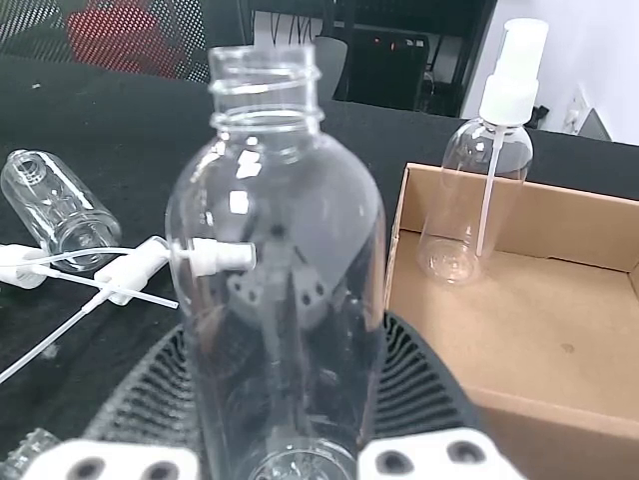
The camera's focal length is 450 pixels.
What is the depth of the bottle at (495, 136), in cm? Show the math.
Real size ≈ 15.7 cm
Endpoints: (441, 279), (540, 21)
Size in the image = sqrt((540 - 441)^2 + (279 - 21)^2) = 276 px
Distance from the camera = focal length * real size / size in the image = 450 * 15.7 / 276 = 25.6 cm
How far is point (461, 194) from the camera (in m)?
0.277
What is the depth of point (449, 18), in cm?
164.9
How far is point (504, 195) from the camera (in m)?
0.272
